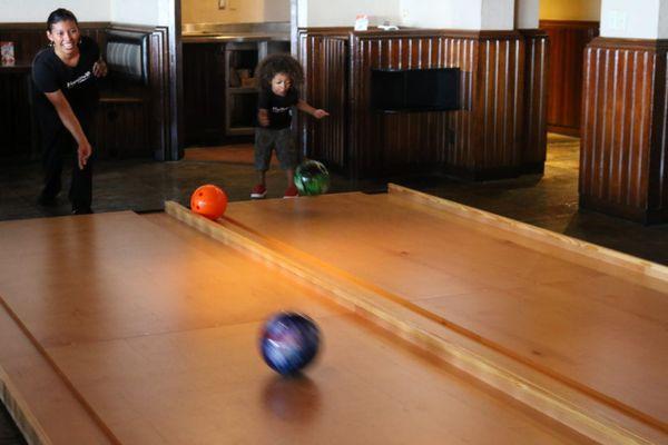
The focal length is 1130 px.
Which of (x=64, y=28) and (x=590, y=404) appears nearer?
(x=590, y=404)

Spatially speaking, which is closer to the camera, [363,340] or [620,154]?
[363,340]

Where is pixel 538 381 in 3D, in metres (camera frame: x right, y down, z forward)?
(0.60, 0.47, 3.32)

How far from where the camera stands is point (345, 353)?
12.0ft

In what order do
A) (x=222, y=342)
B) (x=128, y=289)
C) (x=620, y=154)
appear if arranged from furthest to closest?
(x=620, y=154), (x=128, y=289), (x=222, y=342)

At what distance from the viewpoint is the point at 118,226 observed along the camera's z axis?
222 inches

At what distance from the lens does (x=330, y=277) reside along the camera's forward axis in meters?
4.47

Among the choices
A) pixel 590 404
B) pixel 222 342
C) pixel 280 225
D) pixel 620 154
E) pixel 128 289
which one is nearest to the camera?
pixel 590 404

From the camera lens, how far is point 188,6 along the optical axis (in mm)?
12914

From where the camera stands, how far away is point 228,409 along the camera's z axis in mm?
3166

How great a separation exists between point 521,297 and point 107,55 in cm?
712

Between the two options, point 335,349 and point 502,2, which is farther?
point 502,2

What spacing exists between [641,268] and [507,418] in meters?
1.80

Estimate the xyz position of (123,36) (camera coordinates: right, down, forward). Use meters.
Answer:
(-1.91, -1.69, 10.23)

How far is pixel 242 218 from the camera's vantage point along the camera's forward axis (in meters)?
5.78

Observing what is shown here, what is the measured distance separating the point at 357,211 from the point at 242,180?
10.2 feet

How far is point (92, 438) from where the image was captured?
2.96m

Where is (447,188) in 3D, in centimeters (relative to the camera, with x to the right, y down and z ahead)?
(88, -26, 880)

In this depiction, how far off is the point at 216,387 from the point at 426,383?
63 centimetres

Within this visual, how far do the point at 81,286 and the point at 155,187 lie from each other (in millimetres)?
4205

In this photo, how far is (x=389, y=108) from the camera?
9094mm

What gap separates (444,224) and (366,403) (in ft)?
8.46

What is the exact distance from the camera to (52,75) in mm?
6496
